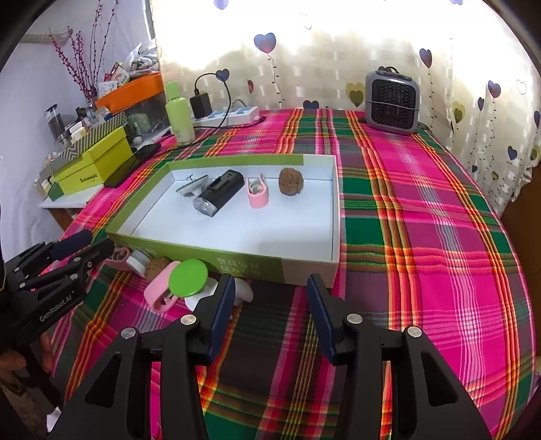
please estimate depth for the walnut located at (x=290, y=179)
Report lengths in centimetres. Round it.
Approximately 22 centimetres.
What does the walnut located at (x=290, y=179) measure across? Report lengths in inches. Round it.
About 1 inch across.
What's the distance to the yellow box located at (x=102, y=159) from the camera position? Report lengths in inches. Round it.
14 inches.
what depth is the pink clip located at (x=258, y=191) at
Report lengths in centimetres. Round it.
The depth is 23 centimetres.
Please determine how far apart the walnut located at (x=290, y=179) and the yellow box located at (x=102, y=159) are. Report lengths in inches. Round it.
About 19 inches.
